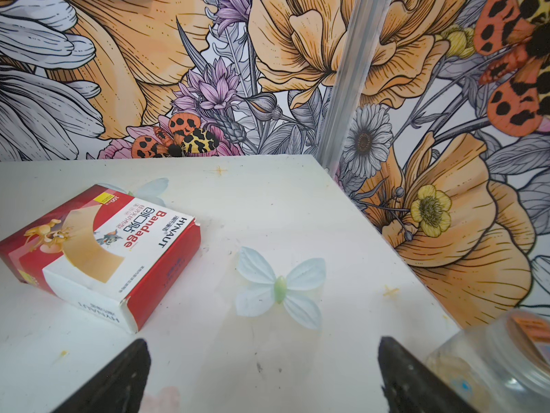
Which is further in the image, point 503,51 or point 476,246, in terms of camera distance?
point 476,246

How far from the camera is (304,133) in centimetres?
49.4

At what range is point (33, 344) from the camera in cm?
16.8

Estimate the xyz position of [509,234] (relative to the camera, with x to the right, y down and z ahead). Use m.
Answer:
(0.238, 0.027, 0.247)

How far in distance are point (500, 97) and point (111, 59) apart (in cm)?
47.2

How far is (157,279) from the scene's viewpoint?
7.67 inches

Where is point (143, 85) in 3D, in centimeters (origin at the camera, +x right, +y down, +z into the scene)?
(-20.3, -17.3, 35.1)

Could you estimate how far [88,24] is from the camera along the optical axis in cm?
29.6

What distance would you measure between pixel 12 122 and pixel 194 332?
1.324 ft

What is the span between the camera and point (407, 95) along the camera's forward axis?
0.347 m

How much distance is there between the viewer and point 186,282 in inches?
9.03

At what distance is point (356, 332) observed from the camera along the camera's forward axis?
21.8cm

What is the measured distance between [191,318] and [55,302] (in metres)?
0.122

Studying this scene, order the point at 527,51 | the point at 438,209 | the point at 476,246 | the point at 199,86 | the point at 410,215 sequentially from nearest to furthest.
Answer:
the point at 527,51, the point at 476,246, the point at 438,209, the point at 410,215, the point at 199,86

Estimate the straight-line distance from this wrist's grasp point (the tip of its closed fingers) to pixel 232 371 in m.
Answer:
0.113

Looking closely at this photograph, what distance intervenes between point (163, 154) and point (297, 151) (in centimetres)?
27.4

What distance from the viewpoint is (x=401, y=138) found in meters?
0.360

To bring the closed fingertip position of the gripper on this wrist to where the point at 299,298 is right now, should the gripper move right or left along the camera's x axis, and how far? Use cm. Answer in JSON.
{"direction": "right", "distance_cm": 2.9}

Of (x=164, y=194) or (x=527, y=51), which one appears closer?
(x=527, y=51)

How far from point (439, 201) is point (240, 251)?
26.4 cm

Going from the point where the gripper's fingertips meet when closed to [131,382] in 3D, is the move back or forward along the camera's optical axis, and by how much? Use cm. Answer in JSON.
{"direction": "back", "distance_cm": 1.8}

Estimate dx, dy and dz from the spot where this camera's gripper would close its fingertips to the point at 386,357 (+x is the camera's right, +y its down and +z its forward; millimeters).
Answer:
(47, -1, -5)

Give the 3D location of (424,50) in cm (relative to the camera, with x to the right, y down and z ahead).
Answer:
(19.4, -19.0, 32.2)

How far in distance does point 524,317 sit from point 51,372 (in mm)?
315

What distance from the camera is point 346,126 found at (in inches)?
18.57

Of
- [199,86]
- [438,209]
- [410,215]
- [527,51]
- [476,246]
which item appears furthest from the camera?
[199,86]

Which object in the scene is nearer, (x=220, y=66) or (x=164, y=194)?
(x=164, y=194)
